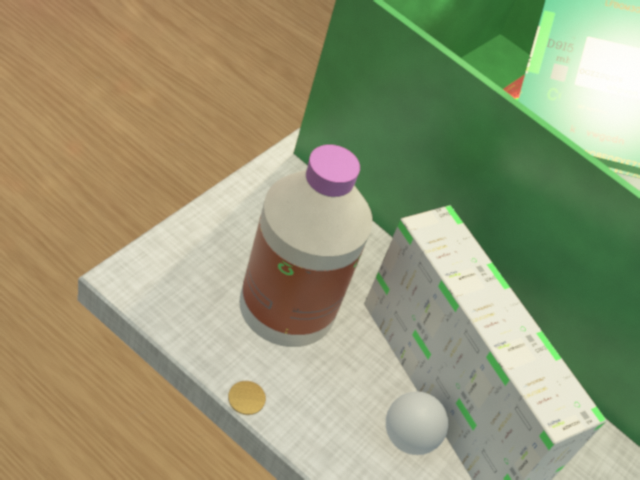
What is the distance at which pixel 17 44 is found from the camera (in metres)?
2.020

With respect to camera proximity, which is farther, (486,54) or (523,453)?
(486,54)

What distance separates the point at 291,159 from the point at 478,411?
0.273m

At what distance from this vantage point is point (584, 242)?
58.4cm

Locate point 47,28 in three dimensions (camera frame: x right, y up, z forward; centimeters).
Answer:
(-61.6, 47.8, 207.4)

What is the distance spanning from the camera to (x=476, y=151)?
610 mm

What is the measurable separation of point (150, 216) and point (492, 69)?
1052 millimetres

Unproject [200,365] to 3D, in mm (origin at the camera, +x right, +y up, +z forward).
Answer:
(-78, -82, 601)

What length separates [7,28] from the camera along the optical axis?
204.5cm

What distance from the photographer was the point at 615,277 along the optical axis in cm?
58.0

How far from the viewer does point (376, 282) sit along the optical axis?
0.638 metres

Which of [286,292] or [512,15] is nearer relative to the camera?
[286,292]

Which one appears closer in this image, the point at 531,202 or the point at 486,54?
the point at 531,202

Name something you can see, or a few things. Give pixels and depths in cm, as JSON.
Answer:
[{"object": "ball", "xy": [416, 423], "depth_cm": 56.6}, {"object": "box", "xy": [478, 353], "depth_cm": 55.0}]

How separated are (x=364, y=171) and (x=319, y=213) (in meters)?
0.160

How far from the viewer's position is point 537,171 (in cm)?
58.3

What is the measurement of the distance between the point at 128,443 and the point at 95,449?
0.172ft

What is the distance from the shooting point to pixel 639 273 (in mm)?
566
